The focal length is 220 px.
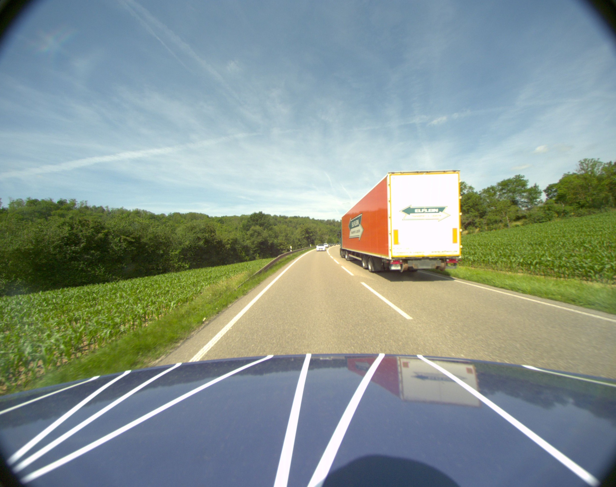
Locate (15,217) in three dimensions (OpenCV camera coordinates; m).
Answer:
(-30.65, -2.97, 22.55)

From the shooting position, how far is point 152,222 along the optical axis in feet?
123

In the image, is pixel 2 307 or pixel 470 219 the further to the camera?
pixel 2 307

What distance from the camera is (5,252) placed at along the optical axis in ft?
71.7

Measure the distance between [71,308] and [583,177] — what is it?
93.0 metres

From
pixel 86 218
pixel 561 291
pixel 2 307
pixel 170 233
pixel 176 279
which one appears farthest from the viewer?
pixel 170 233

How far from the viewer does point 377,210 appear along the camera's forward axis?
920 cm

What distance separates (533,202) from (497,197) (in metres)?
93.0

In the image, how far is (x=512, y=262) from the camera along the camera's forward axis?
11664 millimetres

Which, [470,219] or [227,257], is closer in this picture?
[470,219]

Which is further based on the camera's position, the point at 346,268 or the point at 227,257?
the point at 227,257

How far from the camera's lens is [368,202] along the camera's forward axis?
10.6 m

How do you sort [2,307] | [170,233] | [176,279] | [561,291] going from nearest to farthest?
[561,291]
[2,307]
[176,279]
[170,233]

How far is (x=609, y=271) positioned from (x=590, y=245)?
8.90 metres

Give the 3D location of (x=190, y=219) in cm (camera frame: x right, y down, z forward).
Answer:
(-2421, -542, 4405)

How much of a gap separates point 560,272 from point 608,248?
7603 millimetres

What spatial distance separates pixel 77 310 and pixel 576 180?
8769 cm

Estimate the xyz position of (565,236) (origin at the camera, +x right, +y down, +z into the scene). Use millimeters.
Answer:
(24804, -951, 20903)

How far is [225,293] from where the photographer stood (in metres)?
6.64

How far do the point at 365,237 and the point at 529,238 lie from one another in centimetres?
2577

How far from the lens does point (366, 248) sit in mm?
11143

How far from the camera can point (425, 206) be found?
6.03 m

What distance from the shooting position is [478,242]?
611 cm
